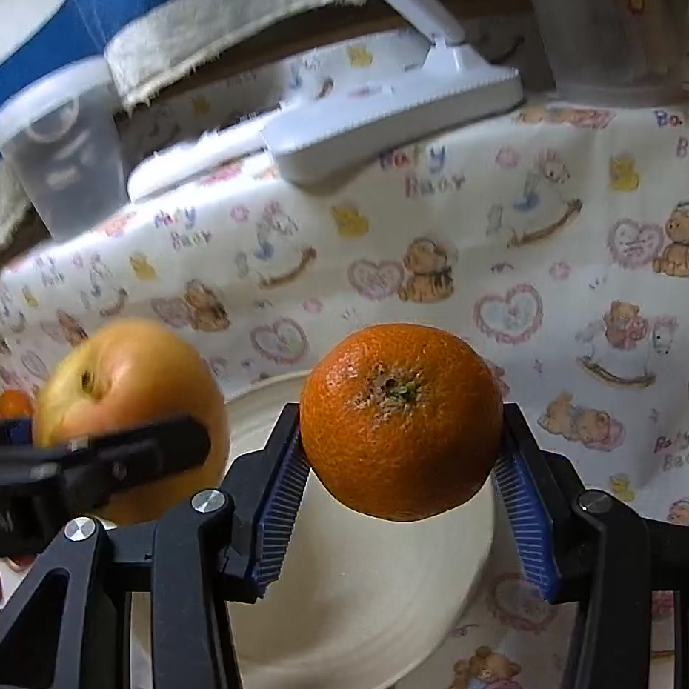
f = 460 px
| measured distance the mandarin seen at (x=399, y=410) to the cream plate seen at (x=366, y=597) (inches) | 5.1 |
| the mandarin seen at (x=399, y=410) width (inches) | 1.7 |
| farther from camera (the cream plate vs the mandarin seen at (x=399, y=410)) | cream plate |
